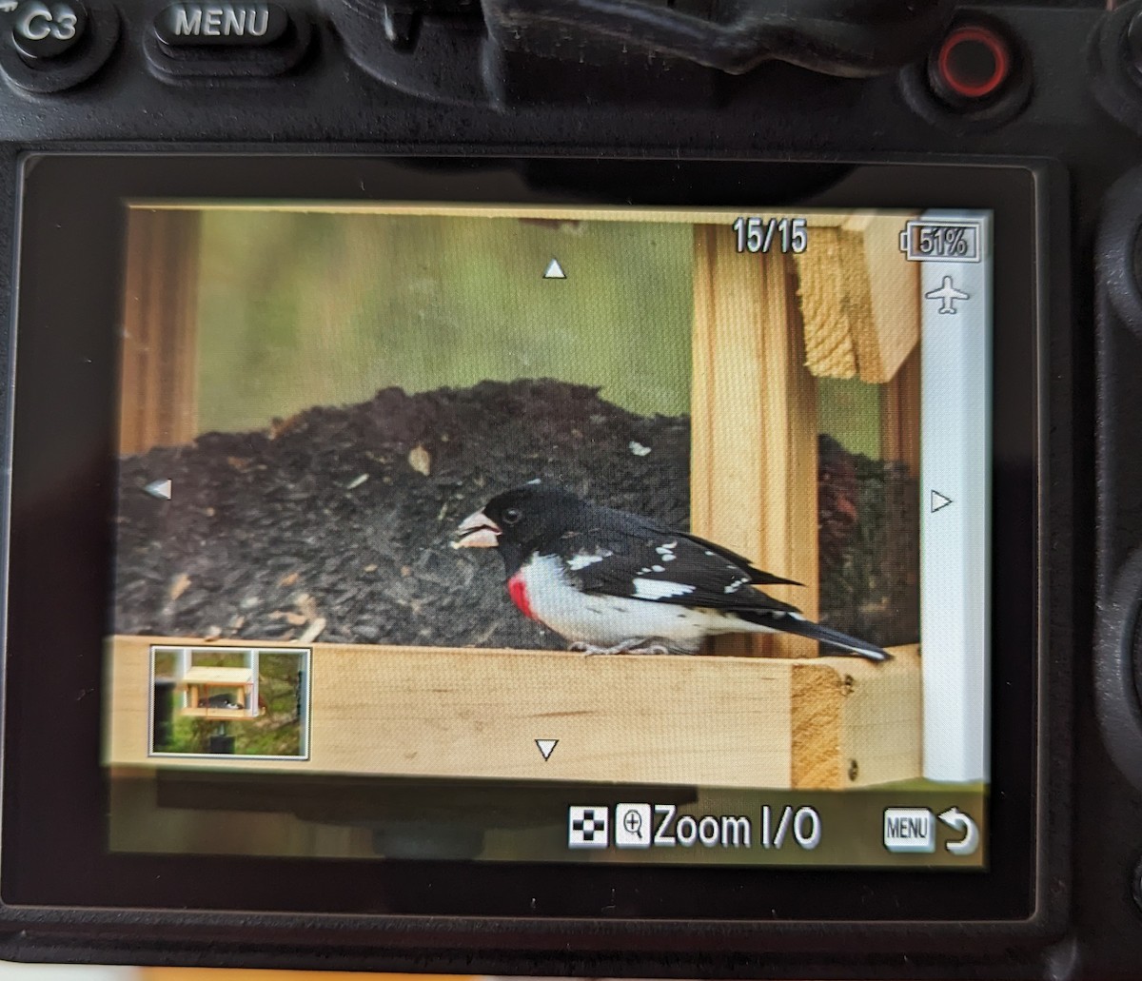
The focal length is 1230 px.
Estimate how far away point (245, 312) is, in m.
0.087
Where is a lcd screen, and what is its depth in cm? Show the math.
Position in the image: (555, 535)
Opposite edges: (116, 528), (987, 541)
Apparent size = √((987 - 116)² + (541 - 528)²) = 871 px
Physical size ≈ 6.1 cm
Depth = focal length × physical size / apparent size = 1230 × 6.1 / 871 = 8.6 cm
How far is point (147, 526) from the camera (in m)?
0.087
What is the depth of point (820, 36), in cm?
7.7
